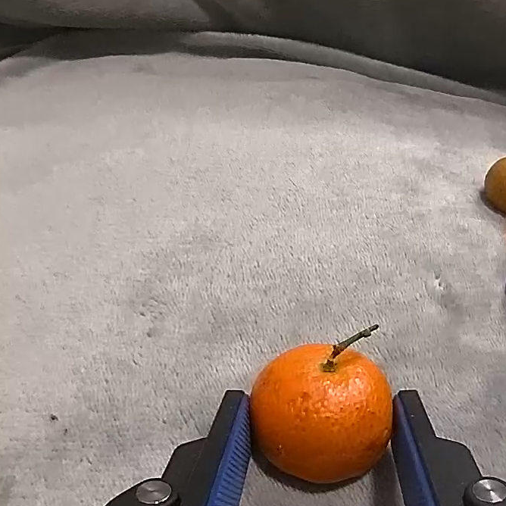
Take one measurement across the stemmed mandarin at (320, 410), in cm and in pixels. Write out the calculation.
Real size ≈ 3.6 cm
Endpoints: (305, 344), (337, 484)
Size in the image = √((337 − 305)² + (484 − 344)²) = 144 px
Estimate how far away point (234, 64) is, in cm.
25.1
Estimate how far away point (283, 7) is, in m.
0.246
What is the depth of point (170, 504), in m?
0.073
